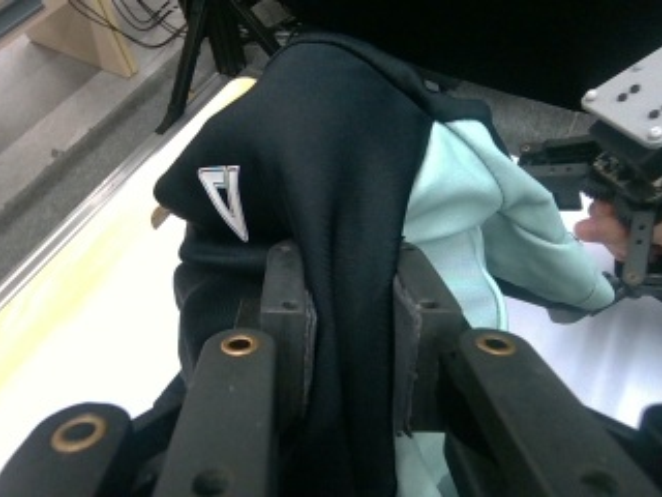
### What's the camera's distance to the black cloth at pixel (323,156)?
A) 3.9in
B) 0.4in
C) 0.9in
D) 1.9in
A)

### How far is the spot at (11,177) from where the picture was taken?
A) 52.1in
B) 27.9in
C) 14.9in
A)

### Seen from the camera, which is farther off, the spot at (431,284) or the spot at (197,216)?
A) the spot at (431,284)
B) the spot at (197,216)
B)

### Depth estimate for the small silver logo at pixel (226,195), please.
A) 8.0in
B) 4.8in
B)

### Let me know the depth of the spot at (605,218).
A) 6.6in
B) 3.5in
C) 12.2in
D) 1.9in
C)

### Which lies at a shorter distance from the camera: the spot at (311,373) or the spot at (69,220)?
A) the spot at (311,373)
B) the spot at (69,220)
A)

